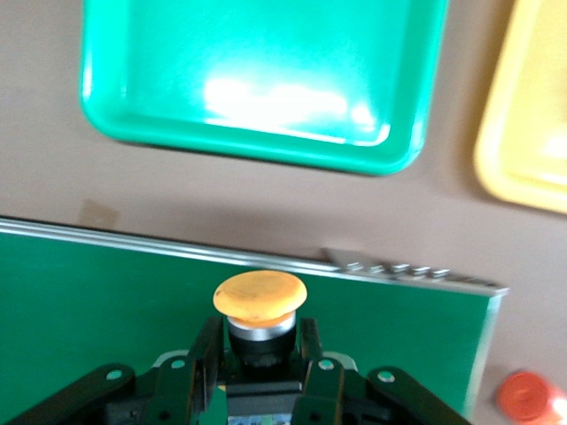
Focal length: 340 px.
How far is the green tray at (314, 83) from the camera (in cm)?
24.8
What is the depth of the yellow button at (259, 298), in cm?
13.9
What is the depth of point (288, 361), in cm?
14.5
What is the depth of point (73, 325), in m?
0.22
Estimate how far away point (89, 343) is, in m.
0.22
